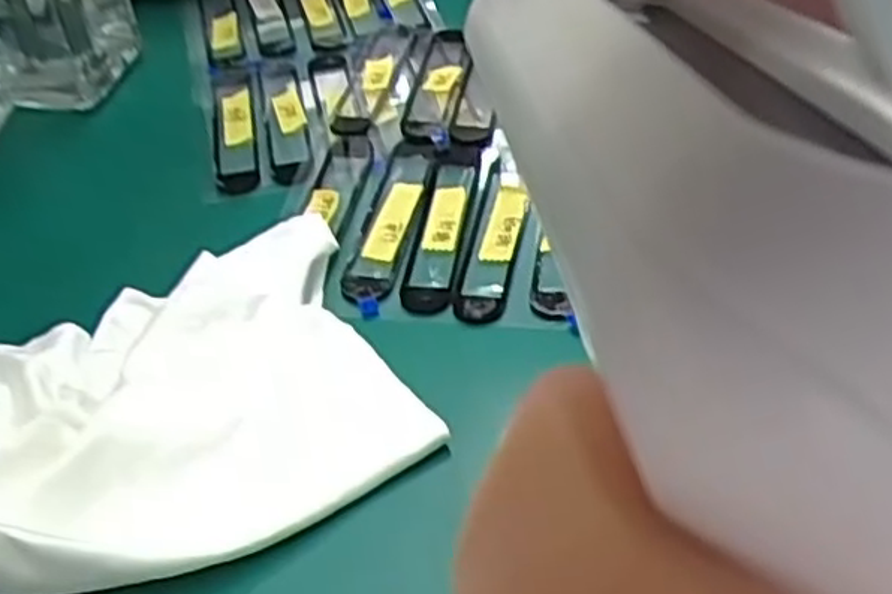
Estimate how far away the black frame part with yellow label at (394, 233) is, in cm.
31.0
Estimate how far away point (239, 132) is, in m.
0.35
